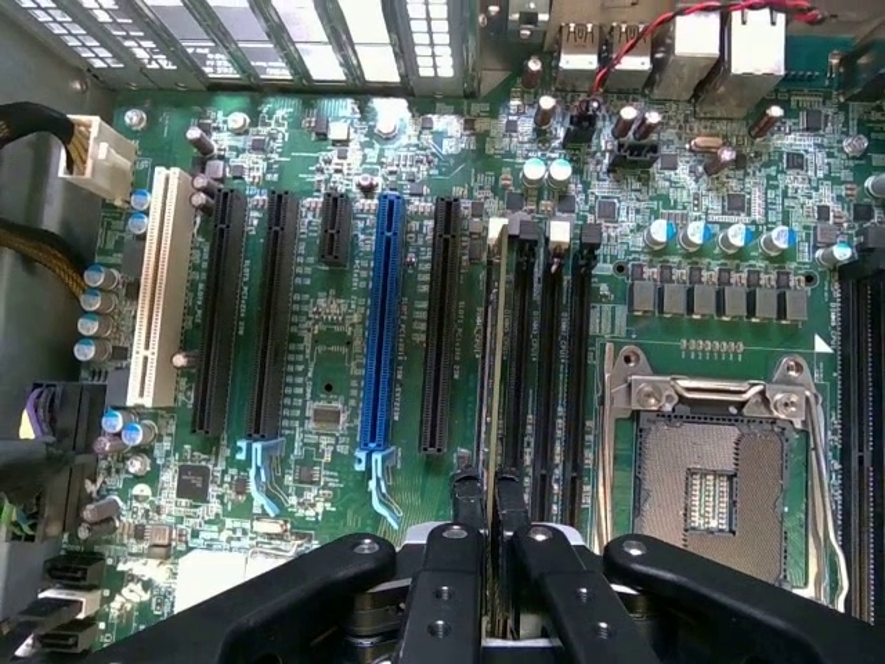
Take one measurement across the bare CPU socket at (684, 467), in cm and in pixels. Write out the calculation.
Physical span ≈ 7.8 cm
Edge pixels: (599, 462), (827, 477)
Apparent span = sqrt((827 - 599)^2 + (477 - 462)^2) = 228 px
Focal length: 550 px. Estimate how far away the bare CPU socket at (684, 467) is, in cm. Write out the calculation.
Distance = focal length * physical span / apparent span = 550 * 7.8 / 228 = 18.8 cm
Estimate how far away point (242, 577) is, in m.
0.188
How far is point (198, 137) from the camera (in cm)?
20.1
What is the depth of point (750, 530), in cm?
18.3
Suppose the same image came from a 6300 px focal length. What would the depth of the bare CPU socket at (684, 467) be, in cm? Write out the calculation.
Distance = focal length * physical span / apparent span = 6300 * 7.8 / 228 = 215.5 cm
